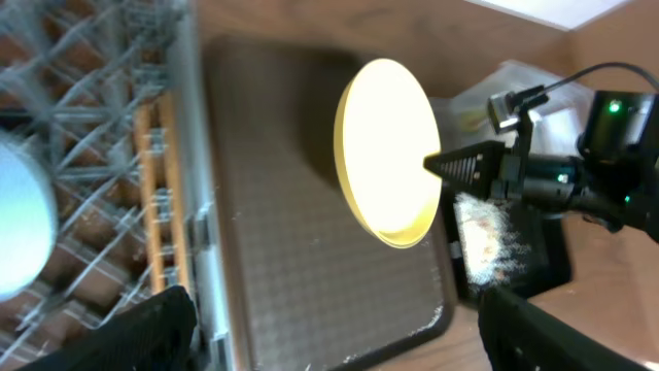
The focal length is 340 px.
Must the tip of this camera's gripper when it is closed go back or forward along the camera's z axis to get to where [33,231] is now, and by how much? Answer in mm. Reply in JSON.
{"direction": "forward", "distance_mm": 111}

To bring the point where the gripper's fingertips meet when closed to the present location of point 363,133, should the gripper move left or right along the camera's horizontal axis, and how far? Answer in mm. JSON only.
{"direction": "right", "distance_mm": 32}

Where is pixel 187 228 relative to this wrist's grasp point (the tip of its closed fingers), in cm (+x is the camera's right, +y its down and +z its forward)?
(-13.5, 0.6, 22.0)

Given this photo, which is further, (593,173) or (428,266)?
(428,266)

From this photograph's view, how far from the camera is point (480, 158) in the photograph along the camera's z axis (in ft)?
1.211

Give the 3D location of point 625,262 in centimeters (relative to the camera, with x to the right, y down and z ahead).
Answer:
(67.3, 17.5, 75.9)

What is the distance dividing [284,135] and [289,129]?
0.011m

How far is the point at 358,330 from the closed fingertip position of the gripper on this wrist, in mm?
341

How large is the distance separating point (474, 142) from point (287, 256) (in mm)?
359

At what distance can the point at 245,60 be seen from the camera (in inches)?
15.70

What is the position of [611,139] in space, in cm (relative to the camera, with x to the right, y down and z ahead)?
(26.1, -4.3, 31.0)

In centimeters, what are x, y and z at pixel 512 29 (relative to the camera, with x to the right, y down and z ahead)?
(38.7, -33.6, 71.2)

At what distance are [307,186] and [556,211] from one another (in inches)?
10.84

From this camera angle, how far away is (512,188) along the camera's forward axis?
1.098 ft

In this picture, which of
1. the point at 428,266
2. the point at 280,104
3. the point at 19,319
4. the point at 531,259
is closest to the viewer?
the point at 19,319

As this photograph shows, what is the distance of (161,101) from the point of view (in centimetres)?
33.4

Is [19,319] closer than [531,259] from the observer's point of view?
Yes

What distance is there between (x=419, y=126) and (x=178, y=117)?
0.854 ft

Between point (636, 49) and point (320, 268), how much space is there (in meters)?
0.872

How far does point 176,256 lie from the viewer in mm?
311

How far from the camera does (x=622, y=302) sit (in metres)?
0.719

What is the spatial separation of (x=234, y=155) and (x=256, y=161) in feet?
0.086

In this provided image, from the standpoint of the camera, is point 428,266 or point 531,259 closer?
point 428,266

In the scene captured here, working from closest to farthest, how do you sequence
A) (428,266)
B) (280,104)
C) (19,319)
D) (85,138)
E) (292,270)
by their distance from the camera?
(19,319), (85,138), (292,270), (280,104), (428,266)

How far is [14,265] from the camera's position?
0.671ft

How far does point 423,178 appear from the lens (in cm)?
40.1

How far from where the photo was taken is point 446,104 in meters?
0.530
